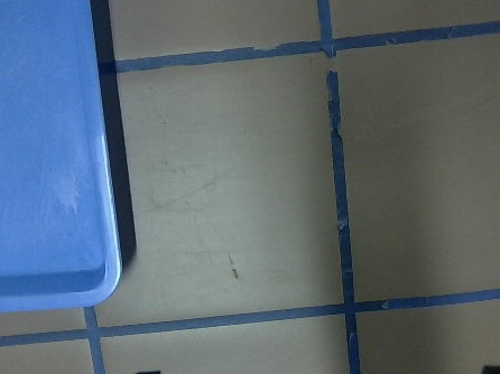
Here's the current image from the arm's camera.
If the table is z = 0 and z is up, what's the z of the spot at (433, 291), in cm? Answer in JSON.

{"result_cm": 0.0}

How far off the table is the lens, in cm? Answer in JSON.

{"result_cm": 45.6}

